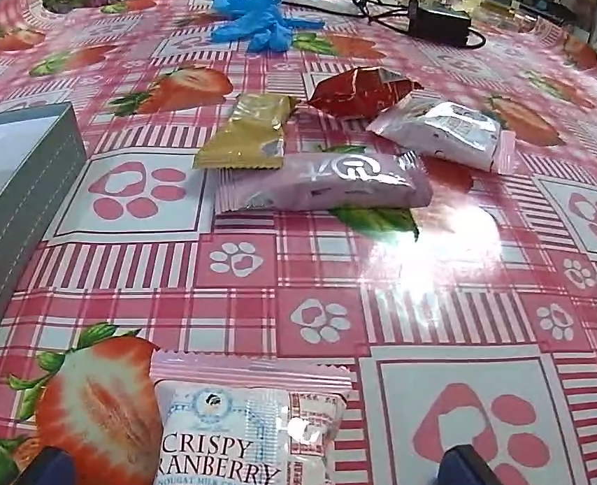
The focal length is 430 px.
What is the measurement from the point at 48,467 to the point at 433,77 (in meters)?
0.366

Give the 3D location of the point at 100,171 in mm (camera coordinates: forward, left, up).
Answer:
(197, 97, 39)

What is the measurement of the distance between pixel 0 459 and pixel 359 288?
0.133m

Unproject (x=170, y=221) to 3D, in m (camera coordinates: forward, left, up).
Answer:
(0.173, 0.053, 0.010)

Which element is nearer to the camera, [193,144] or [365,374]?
[365,374]

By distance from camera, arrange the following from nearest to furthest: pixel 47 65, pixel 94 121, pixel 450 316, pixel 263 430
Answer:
1. pixel 263 430
2. pixel 450 316
3. pixel 94 121
4. pixel 47 65

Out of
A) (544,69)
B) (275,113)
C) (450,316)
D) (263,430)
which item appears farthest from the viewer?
(544,69)

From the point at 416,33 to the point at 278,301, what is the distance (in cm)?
42.7

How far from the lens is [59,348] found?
12.4 centimetres

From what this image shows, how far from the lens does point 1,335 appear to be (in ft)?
0.408

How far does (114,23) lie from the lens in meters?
0.462

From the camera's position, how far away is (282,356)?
0.423ft

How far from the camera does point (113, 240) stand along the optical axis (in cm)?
16.2

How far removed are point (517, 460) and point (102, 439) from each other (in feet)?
0.411

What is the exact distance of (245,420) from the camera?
9.4 centimetres

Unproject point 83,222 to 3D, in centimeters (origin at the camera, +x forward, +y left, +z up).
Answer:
(16.7, 9.1, 1.2)

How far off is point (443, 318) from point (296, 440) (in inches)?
3.04

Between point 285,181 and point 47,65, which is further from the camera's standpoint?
point 47,65

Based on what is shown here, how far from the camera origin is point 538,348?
0.454 ft

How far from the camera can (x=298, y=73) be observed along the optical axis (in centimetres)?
30.7

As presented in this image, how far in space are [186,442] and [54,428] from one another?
5.0 centimetres

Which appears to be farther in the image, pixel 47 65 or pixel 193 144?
pixel 47 65

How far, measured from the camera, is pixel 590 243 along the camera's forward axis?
191mm
